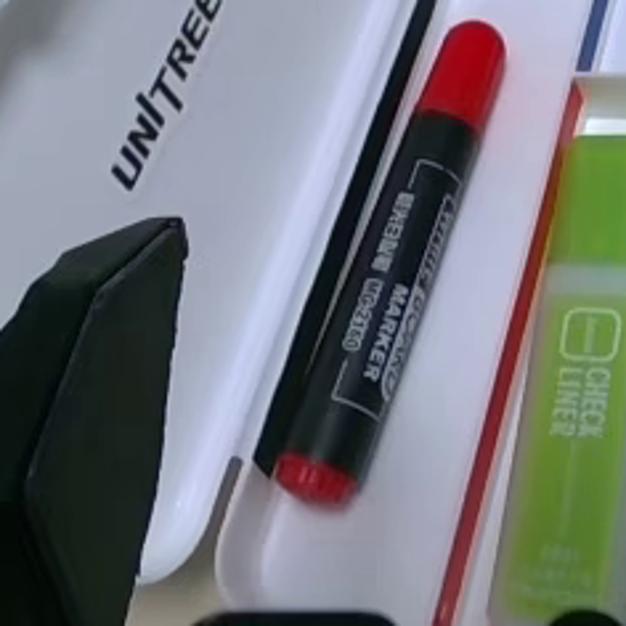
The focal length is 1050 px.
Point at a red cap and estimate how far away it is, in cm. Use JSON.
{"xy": [462, 72], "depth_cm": 25.8}
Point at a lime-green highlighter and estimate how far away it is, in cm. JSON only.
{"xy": [592, 367], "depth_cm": 20.7}
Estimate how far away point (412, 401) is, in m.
0.224
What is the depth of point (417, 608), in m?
0.200
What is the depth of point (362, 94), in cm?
26.5
